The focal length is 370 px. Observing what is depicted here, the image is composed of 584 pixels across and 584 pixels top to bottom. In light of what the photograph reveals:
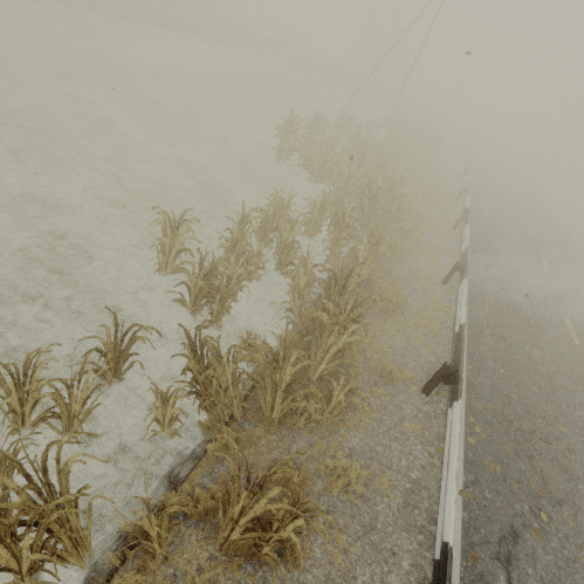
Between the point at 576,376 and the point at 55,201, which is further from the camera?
the point at 576,376

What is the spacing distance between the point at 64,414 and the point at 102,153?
9414 mm

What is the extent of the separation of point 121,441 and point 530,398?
840 cm

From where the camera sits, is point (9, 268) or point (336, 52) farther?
point (336, 52)

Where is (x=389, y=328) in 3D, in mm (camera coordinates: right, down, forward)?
(2369, 835, 9090)

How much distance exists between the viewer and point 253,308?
8849 mm

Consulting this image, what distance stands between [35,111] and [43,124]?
91 centimetres

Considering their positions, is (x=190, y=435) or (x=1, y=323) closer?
(x=190, y=435)

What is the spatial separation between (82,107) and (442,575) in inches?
649

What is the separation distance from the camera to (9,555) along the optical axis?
371 centimetres

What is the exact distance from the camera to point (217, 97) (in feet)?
66.2

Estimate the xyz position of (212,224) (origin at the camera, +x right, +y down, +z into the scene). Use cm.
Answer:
(-230, -203, 1089)

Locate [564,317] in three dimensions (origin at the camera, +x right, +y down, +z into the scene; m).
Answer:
(9.22, 0.82, 12.42)

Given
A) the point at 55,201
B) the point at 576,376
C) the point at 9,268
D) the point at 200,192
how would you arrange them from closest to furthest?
the point at 9,268 → the point at 55,201 → the point at 576,376 → the point at 200,192

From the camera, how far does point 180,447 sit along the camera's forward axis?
5.86m

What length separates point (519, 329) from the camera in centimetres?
1078

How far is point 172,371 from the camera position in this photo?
6921mm

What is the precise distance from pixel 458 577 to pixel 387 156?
15836 mm

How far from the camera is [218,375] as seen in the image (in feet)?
19.0

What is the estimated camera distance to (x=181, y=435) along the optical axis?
603 cm

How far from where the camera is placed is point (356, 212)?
12.1 m

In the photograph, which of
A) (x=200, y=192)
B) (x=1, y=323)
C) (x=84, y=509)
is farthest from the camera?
(x=200, y=192)
